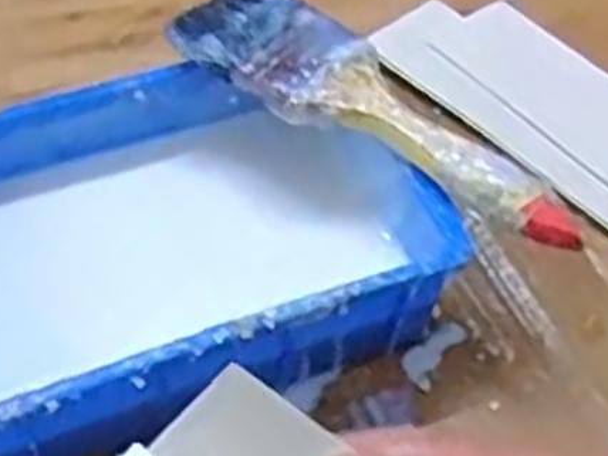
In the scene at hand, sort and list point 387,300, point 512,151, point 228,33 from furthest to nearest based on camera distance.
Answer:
point 512,151, point 228,33, point 387,300

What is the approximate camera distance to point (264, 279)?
456mm

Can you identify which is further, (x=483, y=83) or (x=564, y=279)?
(x=483, y=83)

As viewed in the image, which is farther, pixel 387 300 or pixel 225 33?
pixel 225 33

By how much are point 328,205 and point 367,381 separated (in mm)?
74

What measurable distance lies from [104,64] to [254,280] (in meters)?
0.165

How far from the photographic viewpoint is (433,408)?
436 mm

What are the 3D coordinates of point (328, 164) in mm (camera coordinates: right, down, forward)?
(10, -27, 461)

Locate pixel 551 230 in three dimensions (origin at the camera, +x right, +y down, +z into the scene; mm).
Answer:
(90, 1, 404)

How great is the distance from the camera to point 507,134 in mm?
526

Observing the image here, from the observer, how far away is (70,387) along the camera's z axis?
0.363 metres

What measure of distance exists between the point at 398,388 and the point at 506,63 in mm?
192

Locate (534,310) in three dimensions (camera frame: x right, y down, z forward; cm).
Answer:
(9.8, 3.5, 47.0)

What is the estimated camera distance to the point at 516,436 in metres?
0.430

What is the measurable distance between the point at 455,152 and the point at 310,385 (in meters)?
0.107

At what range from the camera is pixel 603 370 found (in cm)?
45.4

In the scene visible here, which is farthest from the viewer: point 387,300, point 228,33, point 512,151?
point 512,151

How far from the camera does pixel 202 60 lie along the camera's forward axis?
44.4 cm

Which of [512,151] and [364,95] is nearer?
[364,95]

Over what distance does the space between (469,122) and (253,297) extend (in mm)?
147

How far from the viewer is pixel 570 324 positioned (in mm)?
467

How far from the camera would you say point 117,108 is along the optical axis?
45.2 centimetres

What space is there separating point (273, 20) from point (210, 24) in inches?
1.01
